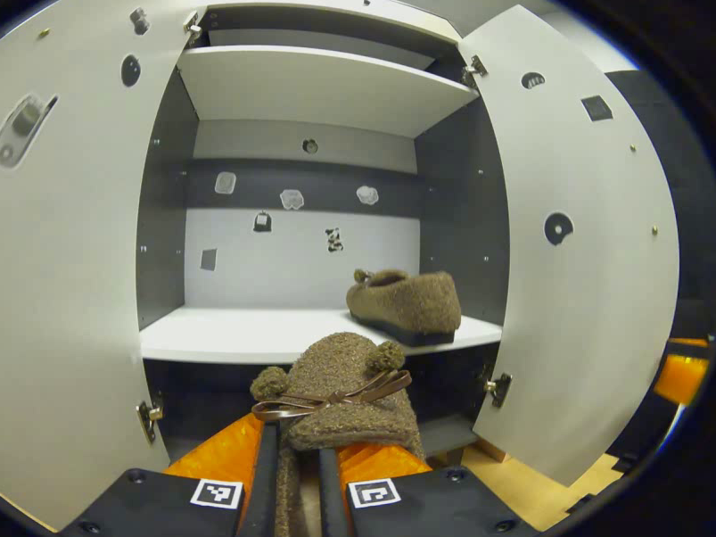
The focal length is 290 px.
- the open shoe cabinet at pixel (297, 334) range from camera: 346 mm
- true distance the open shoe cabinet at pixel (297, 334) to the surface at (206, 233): 324 mm
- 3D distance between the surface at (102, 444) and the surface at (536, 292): 509 mm
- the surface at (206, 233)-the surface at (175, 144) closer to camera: the surface at (175, 144)
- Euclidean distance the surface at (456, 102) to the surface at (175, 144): 514 mm
